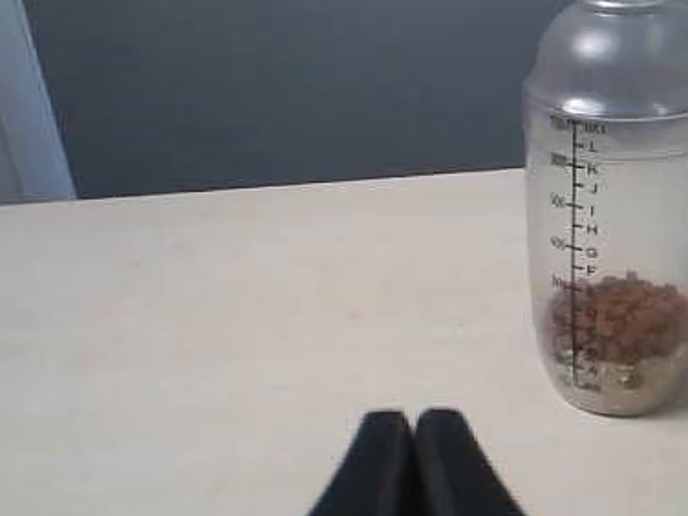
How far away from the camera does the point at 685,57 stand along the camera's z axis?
350 mm

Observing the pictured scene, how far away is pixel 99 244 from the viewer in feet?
2.189

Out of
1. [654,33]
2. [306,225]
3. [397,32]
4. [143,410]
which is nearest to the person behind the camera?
[654,33]

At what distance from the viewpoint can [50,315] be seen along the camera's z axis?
1.908 ft

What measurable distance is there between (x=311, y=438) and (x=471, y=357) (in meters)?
0.100

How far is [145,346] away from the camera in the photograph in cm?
53.6

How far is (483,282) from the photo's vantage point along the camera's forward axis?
0.557m

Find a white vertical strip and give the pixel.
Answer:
[4, 24]

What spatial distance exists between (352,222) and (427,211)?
56 millimetres

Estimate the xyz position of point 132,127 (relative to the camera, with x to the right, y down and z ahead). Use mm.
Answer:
(-241, -150, 1051)

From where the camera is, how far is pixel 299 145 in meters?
1.047

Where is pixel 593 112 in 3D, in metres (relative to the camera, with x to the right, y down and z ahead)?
(0.101, -0.059, 0.359)

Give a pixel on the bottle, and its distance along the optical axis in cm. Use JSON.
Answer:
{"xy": [624, 171], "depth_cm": 36.7}

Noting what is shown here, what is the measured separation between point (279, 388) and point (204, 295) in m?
0.123

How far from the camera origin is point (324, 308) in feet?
1.807

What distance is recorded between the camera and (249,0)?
97.3 centimetres

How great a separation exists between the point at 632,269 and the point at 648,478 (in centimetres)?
9.2

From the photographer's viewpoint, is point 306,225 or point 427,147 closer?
point 306,225

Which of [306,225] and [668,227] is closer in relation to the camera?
[668,227]
